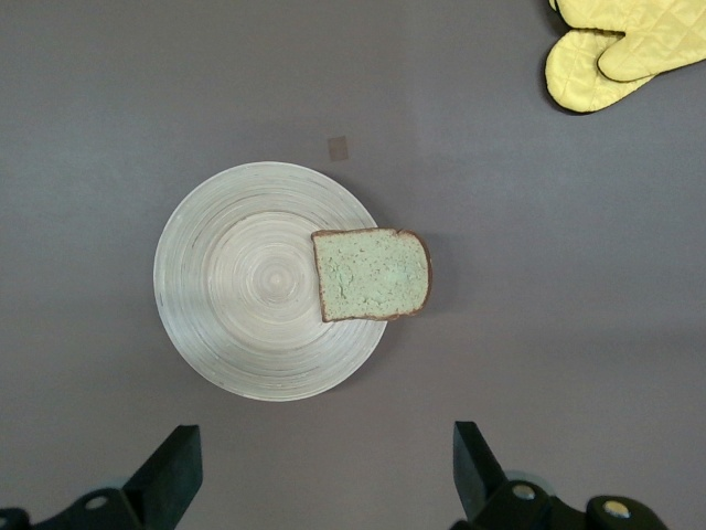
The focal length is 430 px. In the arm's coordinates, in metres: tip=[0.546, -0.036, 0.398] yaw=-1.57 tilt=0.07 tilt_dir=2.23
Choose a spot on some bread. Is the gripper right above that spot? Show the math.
Bread: at (372, 275)
Going straight down, the gripper lands at: (363, 282)
Gap right in the picture ≈ 0.011 m
Gap up in the picture ≈ 0.010 m
Picture right, in the arm's axes = (cos(yaw), sin(yaw)) = (cos(-1.57), sin(-1.57)) = (0.001, -1.000)
Picture up, in the arm's axes = (-sin(yaw), cos(yaw)) = (1.000, 0.001)
Move = gap right × picture right + gap up × picture up = 0.011 × (0.001, -1.000) + 0.010 × (1.000, 0.001) = (0.010, -0.011) m
Target = tip + move = (0.546, -0.036) + (0.010, -0.011) = (0.556, -0.047) m
Length of the move = √(0.010² + (-0.011)²) = 0.015 m
Lined up (within 0.02 m)? 0.015 < 0.02, so yes
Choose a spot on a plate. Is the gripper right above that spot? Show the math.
Plate: at (237, 282)
Going straight down, the gripper lands at: (363, 282)
Gap right in the picture ≈ -0.168 m
Gap up in the picture ≈ -0.002 m
Picture right, in the arm's axes = (cos(yaw), sin(yaw)) = (cos(-1.57), sin(-1.57)) = (0.001, -1.000)
Picture up, in the arm's axes = (-sin(yaw), cos(yaw)) = (1.000, 0.001)
Move = gap right × picture right + gap up × picture up = -0.168 × (0.001, -1.000) + (-0.002) × (1.000, 0.001) = (-0.002, 0.168) m
Target = tip + move = (0.546, -0.036) + (-0.002, 0.168) = (0.544, 0.132) m
Length of the move = √((-0.002)² + 0.168²) = 0.168 m
Lined up (within 0.02 m)? 0.168 ≥ 0.02, so no
